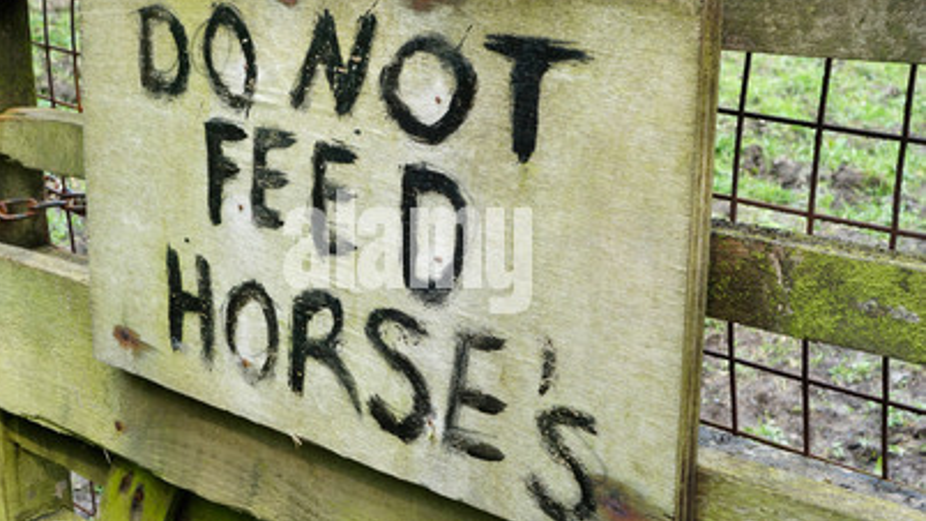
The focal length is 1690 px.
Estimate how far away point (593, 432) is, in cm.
132.6
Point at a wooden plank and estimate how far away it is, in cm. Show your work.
Location: (415, 174)
Opposite edges: (84, 54), (696, 367)
Size in pixels = √((696 − 84)² + (367 − 54)²) = 687 px
True size ≈ 56.0 cm
Depth = focal length × true size ÷ size in pixels = 1690 × 56.0 ÷ 687 = 137.8 cm
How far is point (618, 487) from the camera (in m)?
1.323
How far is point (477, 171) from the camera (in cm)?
133.3
